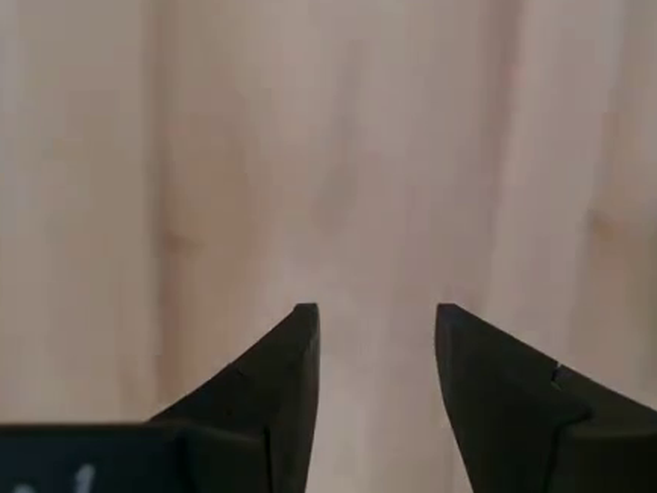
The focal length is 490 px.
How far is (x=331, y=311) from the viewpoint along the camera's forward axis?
8.12 inches

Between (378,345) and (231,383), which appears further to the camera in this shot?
(378,345)

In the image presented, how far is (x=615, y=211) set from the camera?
22.2cm

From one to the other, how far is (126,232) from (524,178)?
0.163m

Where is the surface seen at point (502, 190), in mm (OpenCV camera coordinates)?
(75, -24, 208)

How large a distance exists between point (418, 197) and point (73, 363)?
151 mm

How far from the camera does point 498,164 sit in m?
0.205

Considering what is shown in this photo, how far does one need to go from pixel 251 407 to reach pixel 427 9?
6.79 inches

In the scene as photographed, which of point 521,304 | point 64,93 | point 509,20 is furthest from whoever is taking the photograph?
point 521,304

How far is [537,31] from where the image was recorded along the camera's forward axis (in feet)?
0.642

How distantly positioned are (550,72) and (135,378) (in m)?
0.210

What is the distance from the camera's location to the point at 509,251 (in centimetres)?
21.6

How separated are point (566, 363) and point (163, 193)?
200 mm

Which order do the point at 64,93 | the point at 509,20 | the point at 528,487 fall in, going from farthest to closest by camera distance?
the point at 509,20
the point at 64,93
the point at 528,487

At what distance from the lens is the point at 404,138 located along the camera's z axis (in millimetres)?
195

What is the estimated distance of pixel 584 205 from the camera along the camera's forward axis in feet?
0.714

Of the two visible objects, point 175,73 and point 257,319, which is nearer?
point 175,73

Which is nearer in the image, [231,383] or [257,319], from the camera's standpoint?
[231,383]

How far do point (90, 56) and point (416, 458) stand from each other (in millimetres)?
216

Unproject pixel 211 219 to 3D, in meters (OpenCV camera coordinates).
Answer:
(-0.044, -0.010, 0.188)

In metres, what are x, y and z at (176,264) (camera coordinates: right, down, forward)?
(-0.058, 0.007, 0.190)

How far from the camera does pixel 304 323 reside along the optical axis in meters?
0.094

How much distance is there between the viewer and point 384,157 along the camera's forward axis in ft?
0.641
